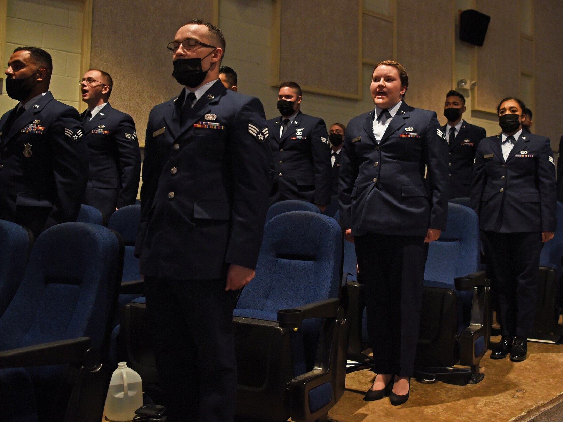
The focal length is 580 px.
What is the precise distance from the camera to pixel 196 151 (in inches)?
61.6

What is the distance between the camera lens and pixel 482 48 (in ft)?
24.4

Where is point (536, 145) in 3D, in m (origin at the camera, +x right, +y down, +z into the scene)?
(1.34, -0.35, 3.07)

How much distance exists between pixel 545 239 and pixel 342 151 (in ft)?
4.19

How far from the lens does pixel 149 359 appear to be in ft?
6.88

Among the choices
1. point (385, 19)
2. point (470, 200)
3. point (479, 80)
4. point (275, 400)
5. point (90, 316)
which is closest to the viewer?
point (90, 316)

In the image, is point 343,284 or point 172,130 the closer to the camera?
point 172,130

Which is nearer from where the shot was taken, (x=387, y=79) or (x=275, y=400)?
(x=275, y=400)

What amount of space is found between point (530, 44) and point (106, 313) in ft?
27.2

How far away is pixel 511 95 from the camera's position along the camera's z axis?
780 cm

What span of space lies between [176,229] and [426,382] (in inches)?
64.2

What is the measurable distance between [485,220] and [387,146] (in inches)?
41.2

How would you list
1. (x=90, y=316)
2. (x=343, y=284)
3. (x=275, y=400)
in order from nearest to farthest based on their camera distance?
(x=90, y=316) → (x=275, y=400) → (x=343, y=284)

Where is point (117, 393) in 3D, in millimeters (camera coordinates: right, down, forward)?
(-619, 689, 2167)

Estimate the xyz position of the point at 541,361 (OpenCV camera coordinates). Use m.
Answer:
(1.33, 0.77, 2.97)

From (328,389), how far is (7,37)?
336 cm

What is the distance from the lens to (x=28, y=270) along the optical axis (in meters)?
1.67

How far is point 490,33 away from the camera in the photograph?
7.58 metres

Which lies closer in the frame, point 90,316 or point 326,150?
point 90,316

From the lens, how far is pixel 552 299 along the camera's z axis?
3.29 meters

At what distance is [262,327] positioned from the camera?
5.98 feet

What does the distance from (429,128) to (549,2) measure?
7.54 metres

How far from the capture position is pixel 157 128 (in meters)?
1.68
